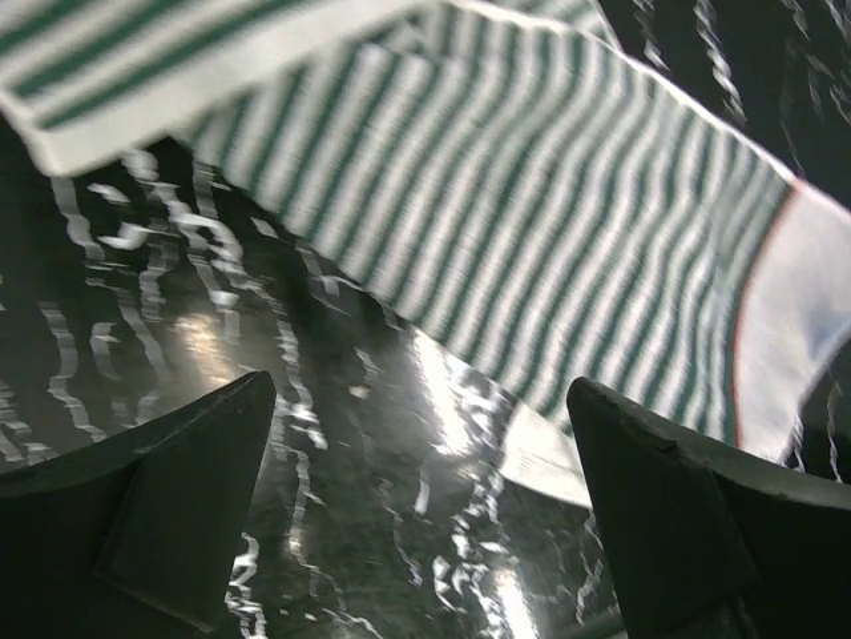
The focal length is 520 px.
- Fingertips: closer than 300 mm to the striped towel near x=509, y=180?
- Yes.
